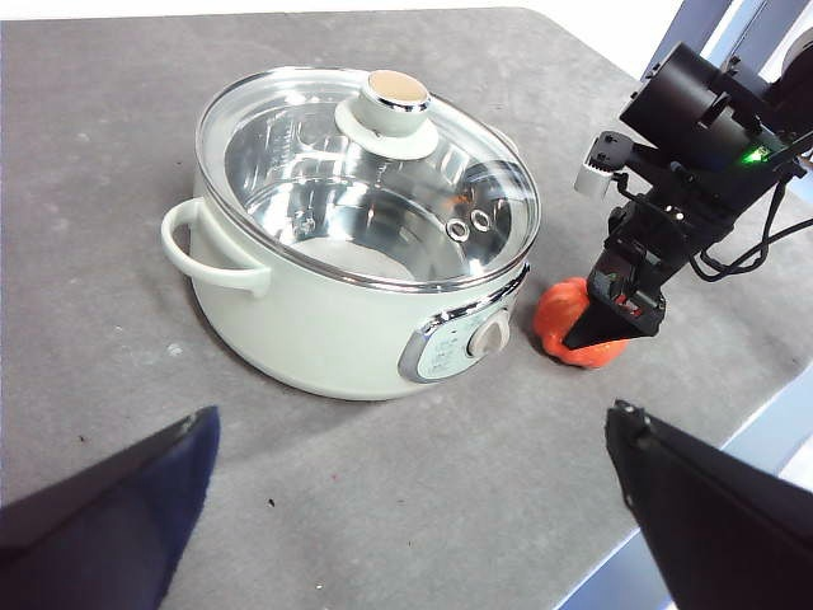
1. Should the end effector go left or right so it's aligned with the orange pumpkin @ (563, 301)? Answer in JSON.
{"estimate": "right"}
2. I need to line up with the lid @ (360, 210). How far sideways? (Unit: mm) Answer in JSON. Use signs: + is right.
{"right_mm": -49}
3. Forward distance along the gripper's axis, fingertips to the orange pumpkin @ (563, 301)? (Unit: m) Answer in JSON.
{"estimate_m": 0.344}
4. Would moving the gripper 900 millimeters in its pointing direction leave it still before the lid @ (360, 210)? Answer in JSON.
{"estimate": false}
